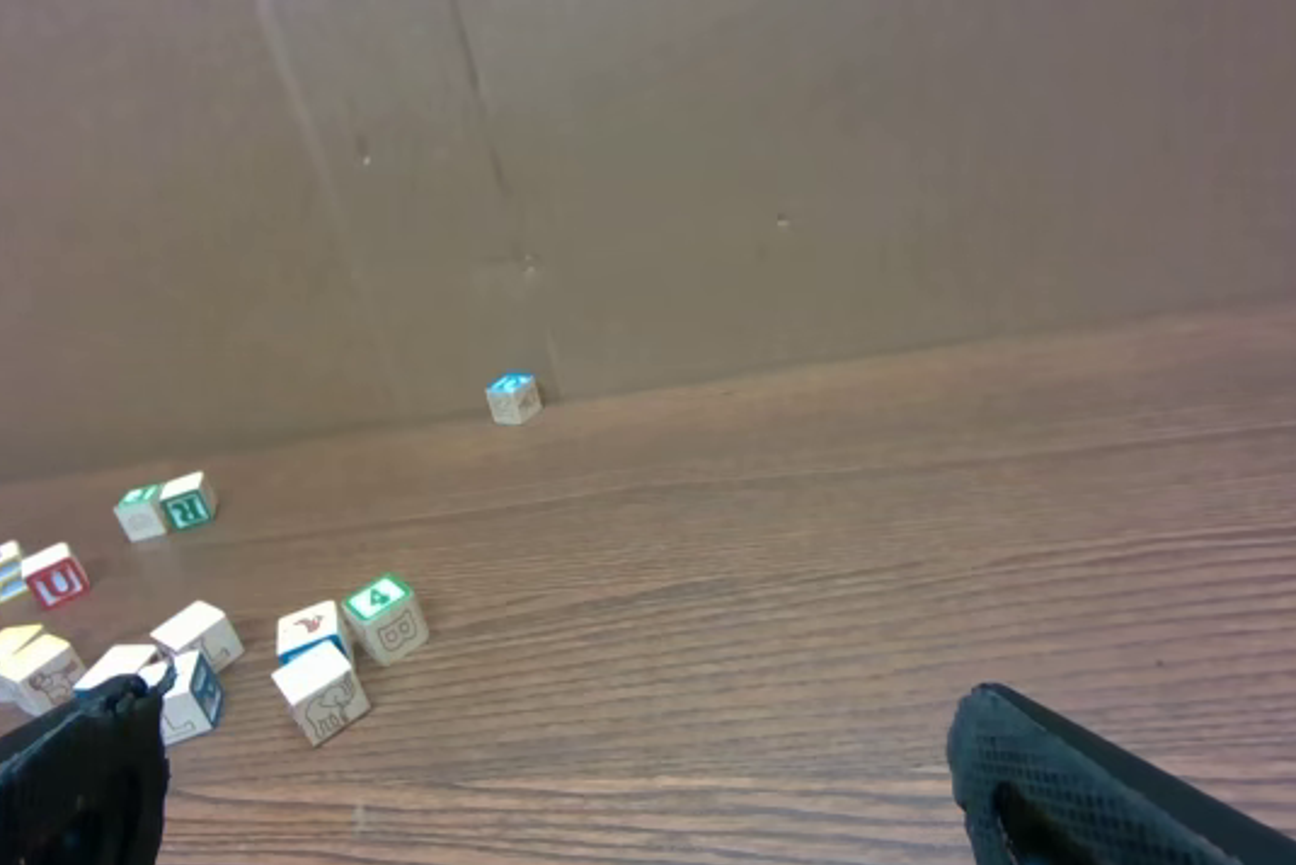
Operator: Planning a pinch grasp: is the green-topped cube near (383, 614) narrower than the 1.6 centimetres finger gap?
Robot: no
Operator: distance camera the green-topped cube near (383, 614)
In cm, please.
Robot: around 38.5 centimetres
